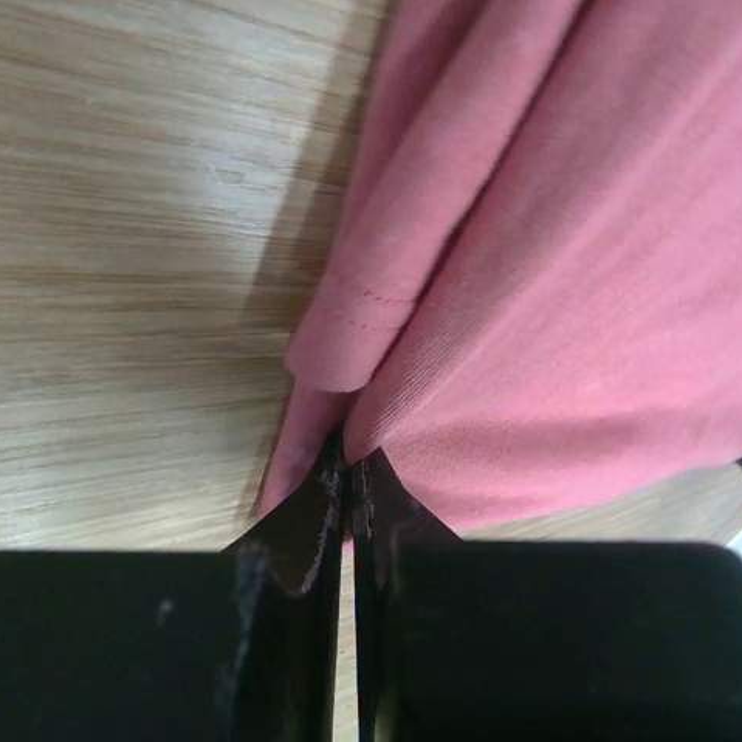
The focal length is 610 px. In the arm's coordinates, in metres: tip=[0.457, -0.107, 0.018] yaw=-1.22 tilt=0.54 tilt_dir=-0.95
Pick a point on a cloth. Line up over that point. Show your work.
Cloth: at (589, 288)
Spot straight below the gripper: (341, 433)
Error right in the image ≈ 0.058 m
Error up in the image ≈ 0.034 m
Image right, in the arm's axes = (cos(yaw), sin(yaw)) = (cos(-1.22), sin(-1.22)) = (0.344, -0.939)
Image up, in the arm's axes = (-sin(yaw), cos(yaw)) = (0.939, 0.344)
Move = error right * image right + error up * image up = 0.058 * (0.344, -0.939) + 0.034 * (0.939, 0.344) = (0.052, -0.043) m
New position = tip + move = (0.457, -0.107) + (0.052, -0.043) = (0.509, -0.150) m
Distance to move = sqrt(0.052^2 + (-0.043)^2) = 0.067 m
Lined up before the move (within 0.02 m)? 0.067 >= 0.02, so no
